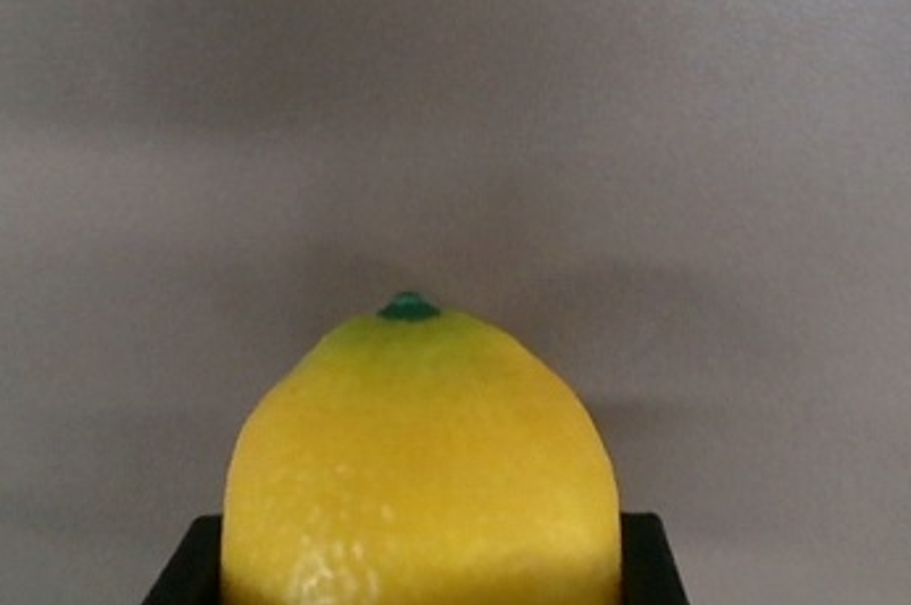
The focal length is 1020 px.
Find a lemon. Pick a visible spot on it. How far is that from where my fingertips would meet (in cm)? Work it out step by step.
Where the fingertips would meet: pixel (426, 561), depth ≈ 16.4 cm
Lemon: pixel (419, 490), depth ≈ 13.0 cm
Ahead = object depth - fingertip depth = 13.0 - 16.4 = -3.4 cm
Right of the fingertips ≈ 0.1 cm
Down from the fingertips ≈ -2.2 cm
Straight-line distance = sqrt(ahead^2 + right^2 + down^2) = sqrt((-3.4)^2 + 0.1^2 + (-2.2)^2) = 4.1 cm
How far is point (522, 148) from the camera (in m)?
0.171
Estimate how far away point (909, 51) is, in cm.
16.4
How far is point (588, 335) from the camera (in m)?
0.179
